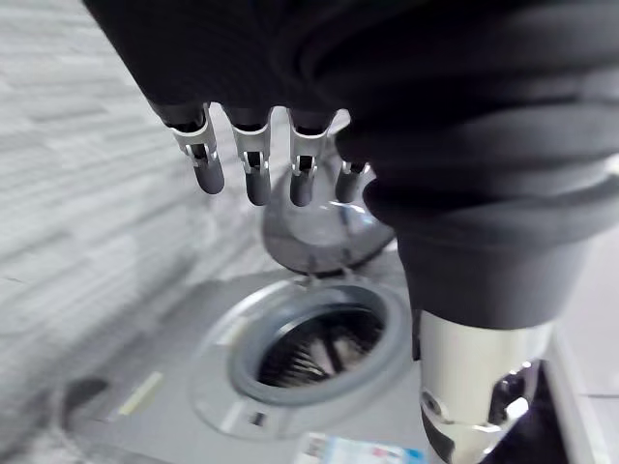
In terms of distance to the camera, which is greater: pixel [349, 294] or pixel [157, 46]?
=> Pixel [349, 294]
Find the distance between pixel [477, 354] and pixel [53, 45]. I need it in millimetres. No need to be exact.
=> Roughly 895 mm
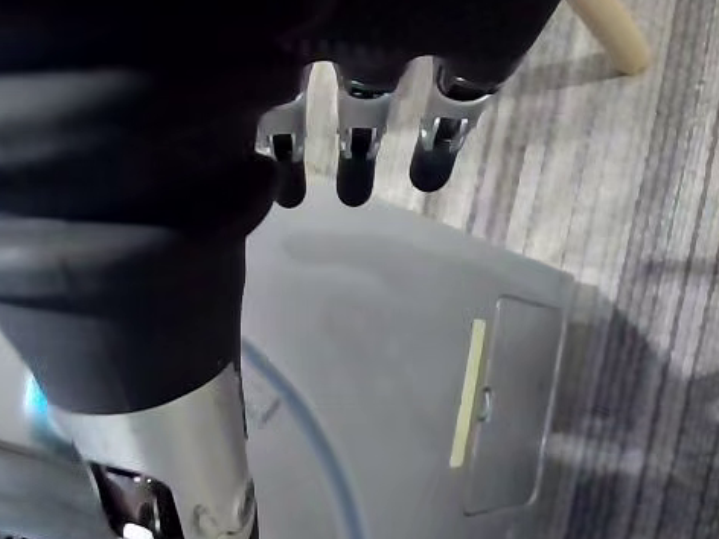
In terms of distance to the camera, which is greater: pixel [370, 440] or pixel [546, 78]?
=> Pixel [546, 78]
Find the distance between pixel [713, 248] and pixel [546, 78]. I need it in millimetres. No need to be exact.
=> Roughly 283 mm
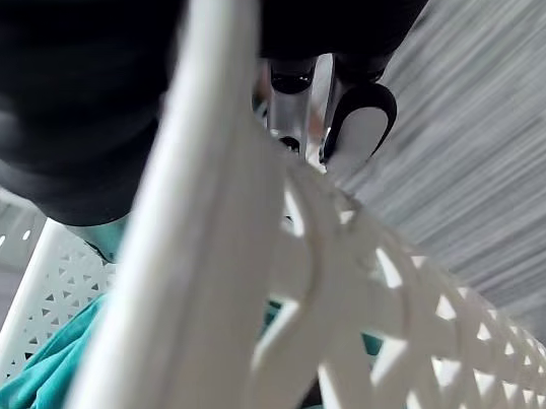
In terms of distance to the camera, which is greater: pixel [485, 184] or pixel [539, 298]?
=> Pixel [485, 184]
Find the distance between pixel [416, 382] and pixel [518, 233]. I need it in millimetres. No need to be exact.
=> Roughly 705 mm
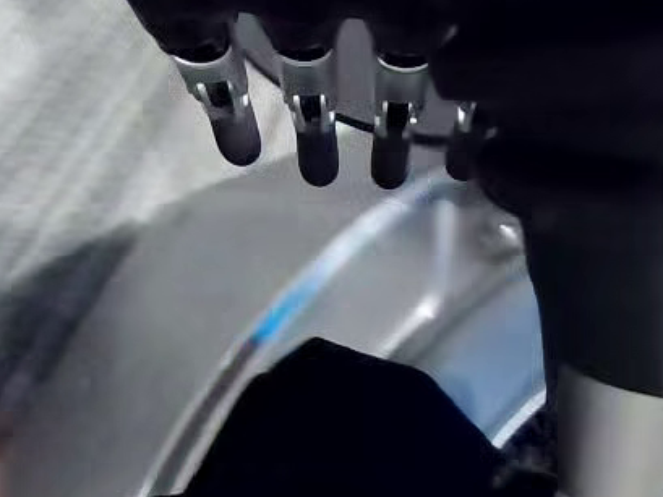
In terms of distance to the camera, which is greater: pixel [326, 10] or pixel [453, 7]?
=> Pixel [326, 10]
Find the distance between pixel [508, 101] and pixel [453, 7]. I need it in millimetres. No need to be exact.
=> Roughly 14 mm
